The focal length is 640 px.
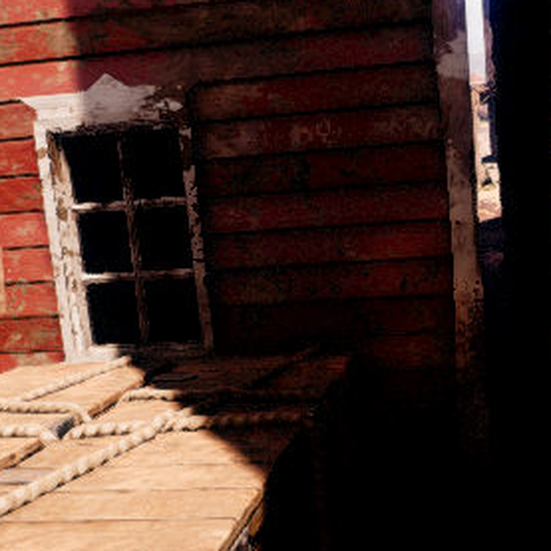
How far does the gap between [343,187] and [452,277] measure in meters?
0.80

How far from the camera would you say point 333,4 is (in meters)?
3.44

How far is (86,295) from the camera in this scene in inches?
167

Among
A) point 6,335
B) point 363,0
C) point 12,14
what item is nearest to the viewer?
point 363,0

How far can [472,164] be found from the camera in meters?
3.33

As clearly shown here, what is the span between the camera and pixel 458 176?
10.9 ft

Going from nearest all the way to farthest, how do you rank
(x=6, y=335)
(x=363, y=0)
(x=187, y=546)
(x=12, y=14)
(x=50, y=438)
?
(x=187, y=546)
(x=50, y=438)
(x=363, y=0)
(x=12, y=14)
(x=6, y=335)

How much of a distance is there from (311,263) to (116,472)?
1.69m

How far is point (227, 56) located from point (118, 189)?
11914mm

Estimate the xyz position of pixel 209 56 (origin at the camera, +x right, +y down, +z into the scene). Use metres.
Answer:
(-0.33, -1.24, 3.70)

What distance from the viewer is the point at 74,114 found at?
3.97m

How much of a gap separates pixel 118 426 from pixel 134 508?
696 mm

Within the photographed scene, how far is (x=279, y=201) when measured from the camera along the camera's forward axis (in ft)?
12.2

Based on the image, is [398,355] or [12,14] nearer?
[398,355]

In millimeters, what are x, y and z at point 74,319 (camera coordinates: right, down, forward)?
(-1157, 257, 4194)

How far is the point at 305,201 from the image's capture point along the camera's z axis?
366 cm

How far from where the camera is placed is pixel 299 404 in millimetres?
2802

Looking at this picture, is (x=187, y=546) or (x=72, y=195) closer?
(x=187, y=546)

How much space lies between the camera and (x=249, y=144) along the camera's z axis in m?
3.70

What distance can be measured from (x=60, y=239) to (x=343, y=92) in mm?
1898

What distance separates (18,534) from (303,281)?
204 centimetres

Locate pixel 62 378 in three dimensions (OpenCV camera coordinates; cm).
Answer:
(-109, 55, 376)

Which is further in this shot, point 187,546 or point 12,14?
point 12,14
